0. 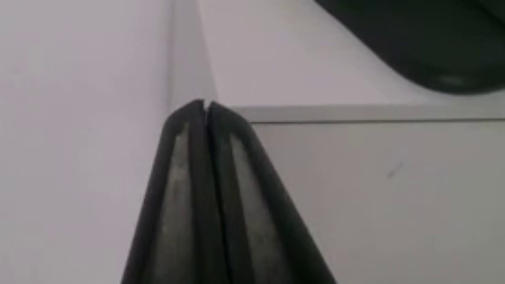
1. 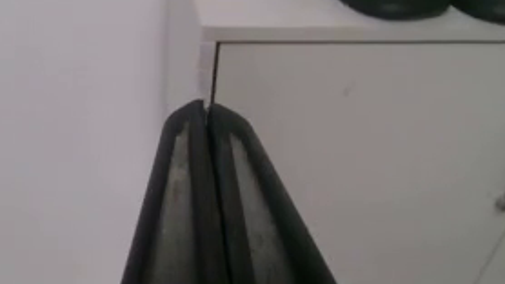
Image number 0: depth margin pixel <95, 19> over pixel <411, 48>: 24.8 centimetres.
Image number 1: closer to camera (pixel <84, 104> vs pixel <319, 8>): Pixel <319, 8>.
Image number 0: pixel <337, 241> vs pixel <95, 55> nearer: Pixel <337, 241>.
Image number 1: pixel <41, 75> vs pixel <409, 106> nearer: Pixel <409, 106>.
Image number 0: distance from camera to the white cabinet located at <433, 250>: 39.8 centimetres.
